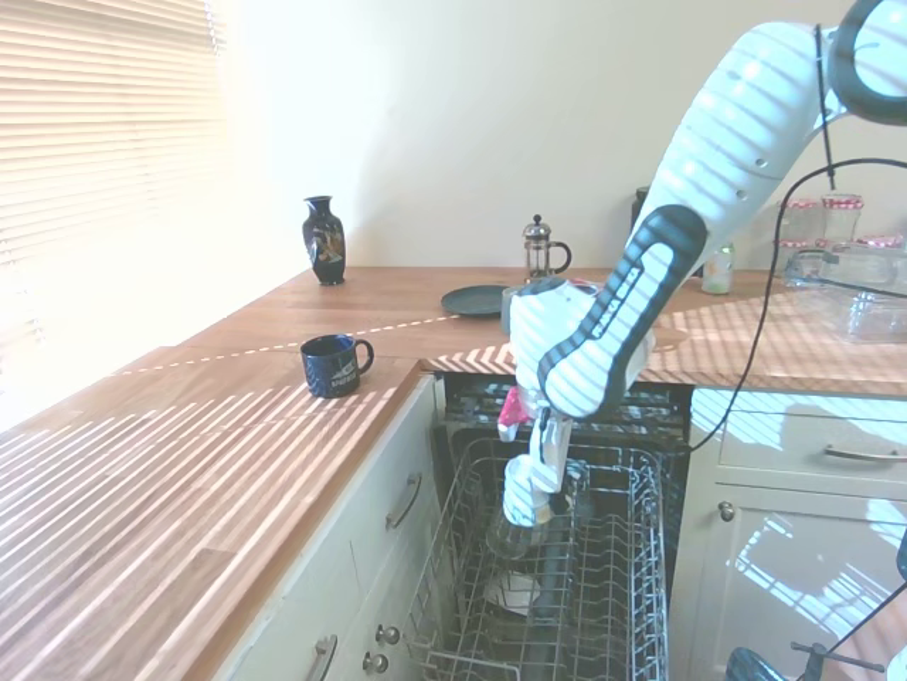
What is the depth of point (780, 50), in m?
0.47
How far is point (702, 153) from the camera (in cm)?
51.6
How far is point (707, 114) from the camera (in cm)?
50.9
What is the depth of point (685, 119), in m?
0.54
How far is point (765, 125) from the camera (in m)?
0.49
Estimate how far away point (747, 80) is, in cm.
48.2
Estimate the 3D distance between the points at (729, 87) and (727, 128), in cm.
3.5
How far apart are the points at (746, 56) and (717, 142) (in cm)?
7.2
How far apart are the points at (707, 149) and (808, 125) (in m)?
0.08
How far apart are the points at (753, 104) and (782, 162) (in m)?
0.06
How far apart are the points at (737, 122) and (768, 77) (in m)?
0.04
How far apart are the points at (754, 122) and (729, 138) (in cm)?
2.2
